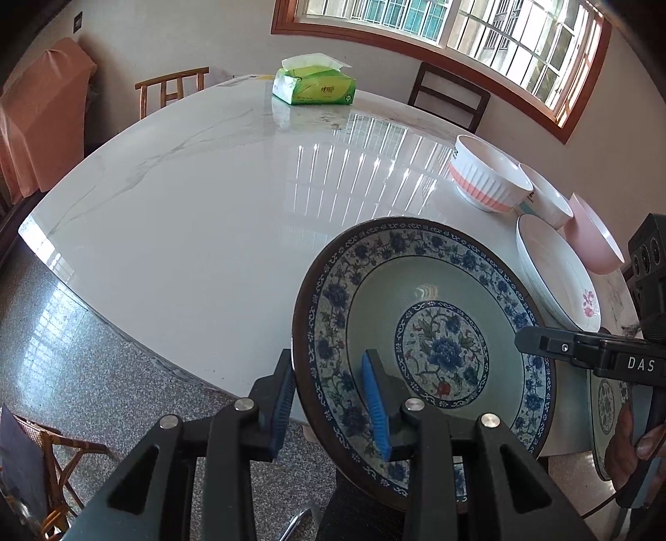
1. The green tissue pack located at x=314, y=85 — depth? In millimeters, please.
337 mm
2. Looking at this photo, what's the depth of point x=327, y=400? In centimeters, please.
10.1 cm
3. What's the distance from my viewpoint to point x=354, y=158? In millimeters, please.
269 mm
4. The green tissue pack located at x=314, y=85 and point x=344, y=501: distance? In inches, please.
23.4 in
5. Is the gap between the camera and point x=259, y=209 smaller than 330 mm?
yes
